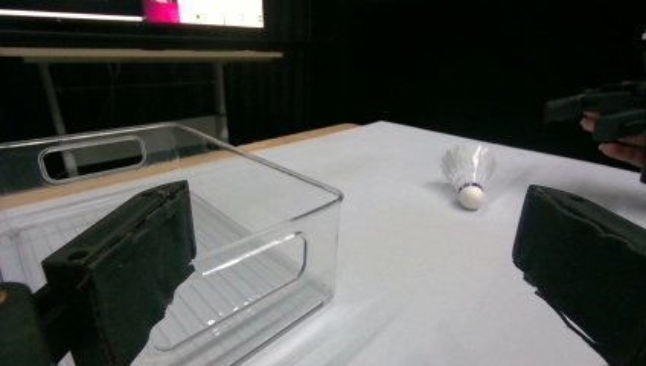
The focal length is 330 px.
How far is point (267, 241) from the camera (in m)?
0.164
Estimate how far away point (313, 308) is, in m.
0.214
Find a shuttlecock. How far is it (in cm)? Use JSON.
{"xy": [466, 163], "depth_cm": 38.6}
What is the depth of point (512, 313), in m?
0.222
